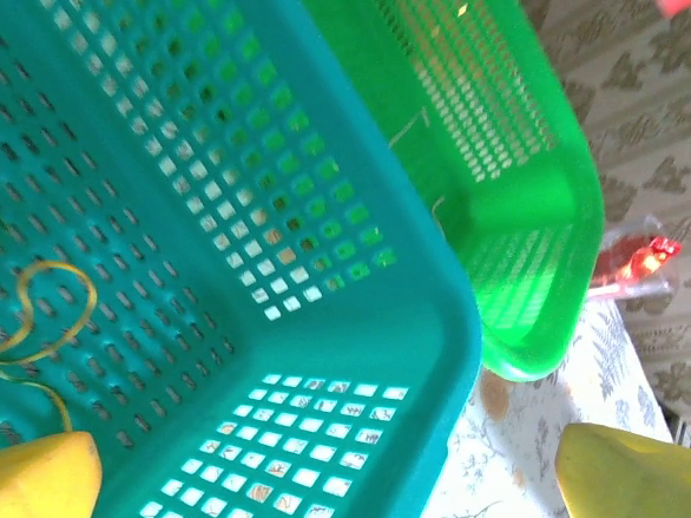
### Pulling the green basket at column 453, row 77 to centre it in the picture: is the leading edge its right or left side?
Left.

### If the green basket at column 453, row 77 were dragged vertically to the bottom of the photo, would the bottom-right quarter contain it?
Yes.

